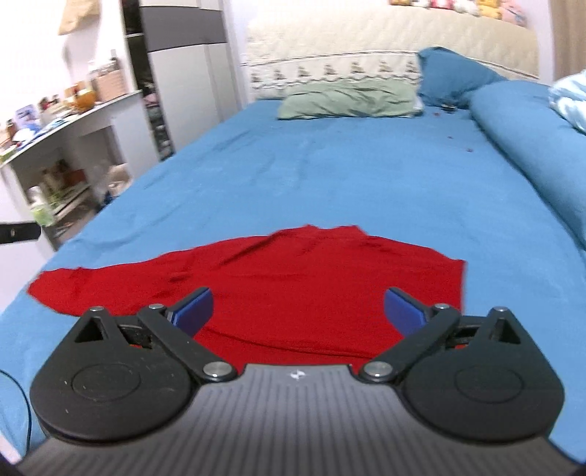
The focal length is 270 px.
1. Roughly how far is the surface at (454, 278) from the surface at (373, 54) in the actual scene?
139.4 cm
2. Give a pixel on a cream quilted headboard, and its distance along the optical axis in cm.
(385, 48), 119.8 cm
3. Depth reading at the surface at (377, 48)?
121.2 cm
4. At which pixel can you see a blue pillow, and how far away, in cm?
(451, 79), 103.4 cm
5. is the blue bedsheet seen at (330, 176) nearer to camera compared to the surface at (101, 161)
Yes
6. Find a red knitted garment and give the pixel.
(300, 289)
